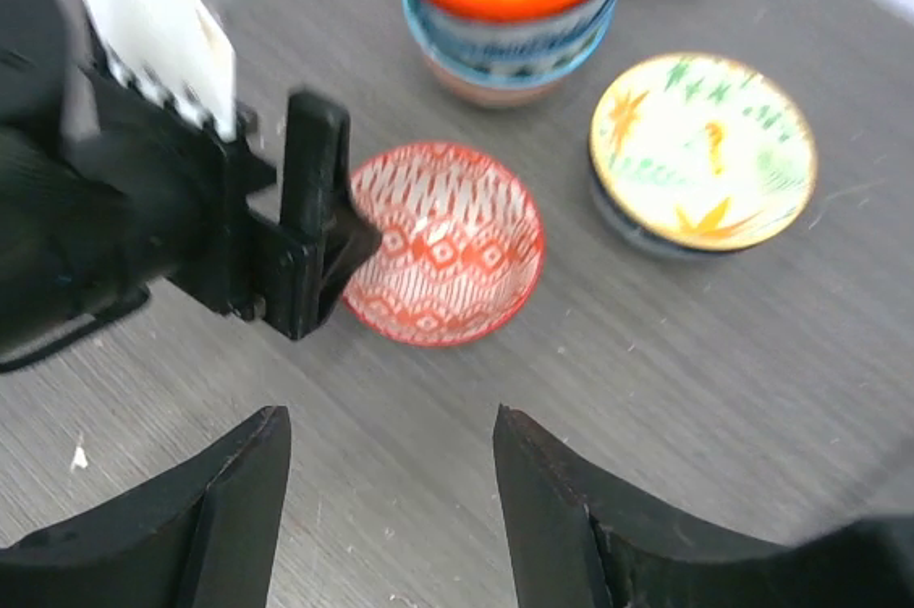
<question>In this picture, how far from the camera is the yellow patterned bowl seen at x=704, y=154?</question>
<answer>I'd say 38 cm.</answer>
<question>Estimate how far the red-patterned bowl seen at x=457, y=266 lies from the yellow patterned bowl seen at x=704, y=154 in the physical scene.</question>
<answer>roughly 17 cm</answer>
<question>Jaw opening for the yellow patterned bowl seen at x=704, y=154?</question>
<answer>I'd put it at 12 cm.</answer>
